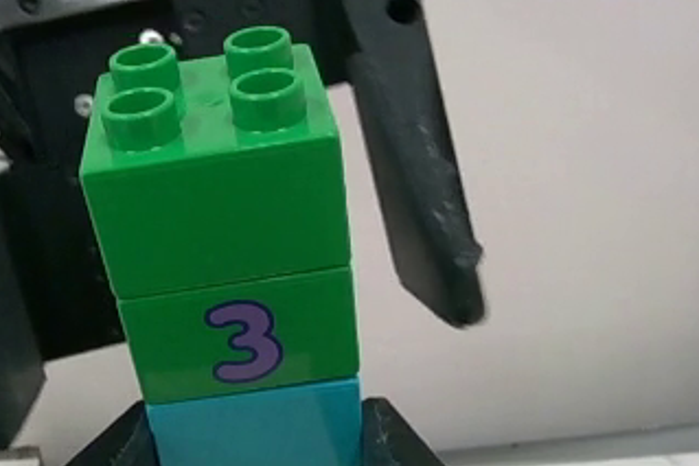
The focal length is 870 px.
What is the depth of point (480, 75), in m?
0.724
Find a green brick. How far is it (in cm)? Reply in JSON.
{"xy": [218, 191], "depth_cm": 10.7}
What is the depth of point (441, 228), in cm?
15.9
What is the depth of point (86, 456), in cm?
11.4
